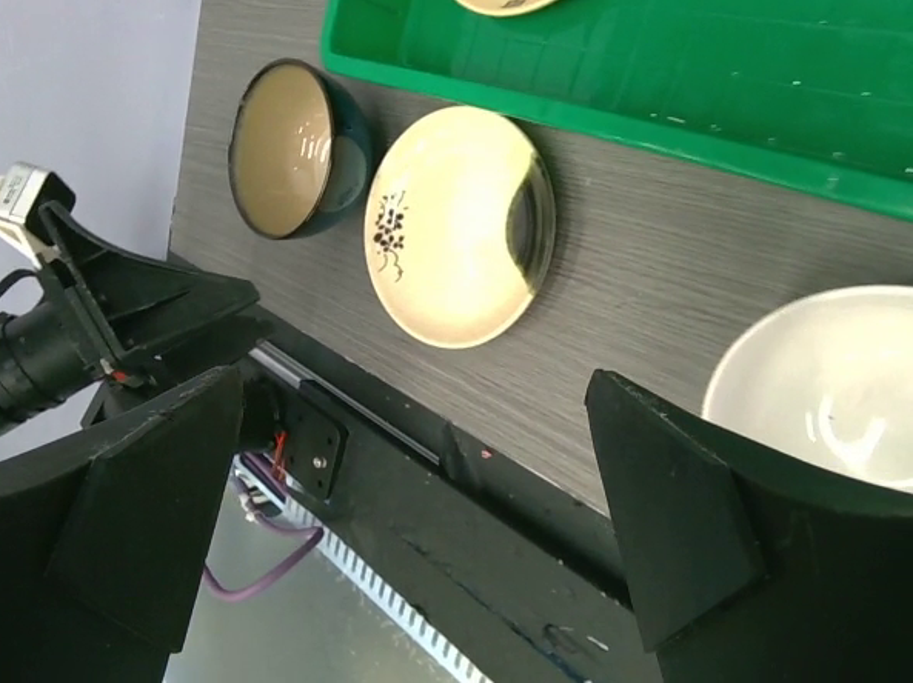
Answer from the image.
the bowl at (302, 166) is the destination; in depth from the camera, the green plastic bin at (756, 60) goes farther
In this picture, the green plastic bin at (756, 60) is positioned, with respect to the bowl at (302, 166), to the right.
The bowl at (302, 166) is the target; the vertical direction the green plastic bin at (756, 60) needs to travel in the image is down.
